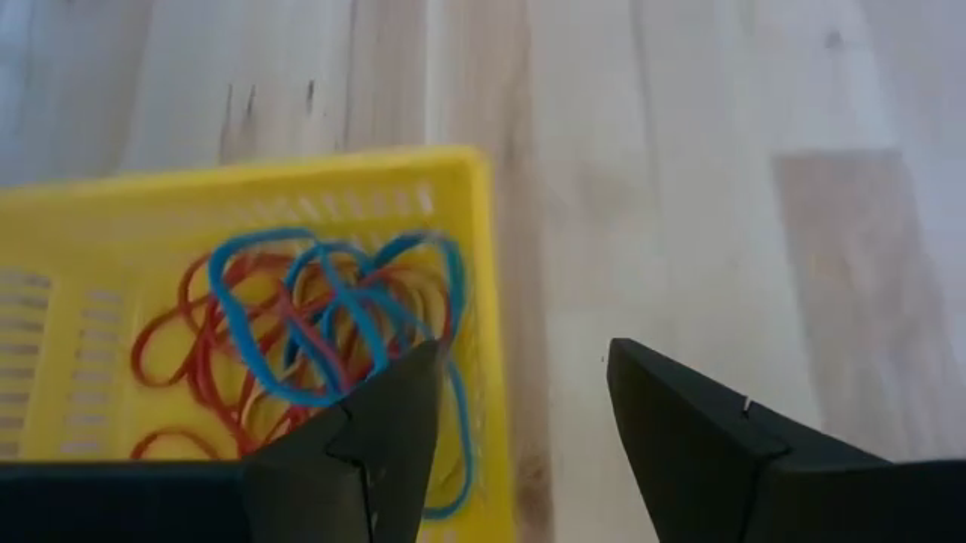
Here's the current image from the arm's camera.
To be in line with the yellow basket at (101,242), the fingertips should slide 14.0 centimetres to the left.
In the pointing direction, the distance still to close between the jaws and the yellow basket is 6.1 centimetres.
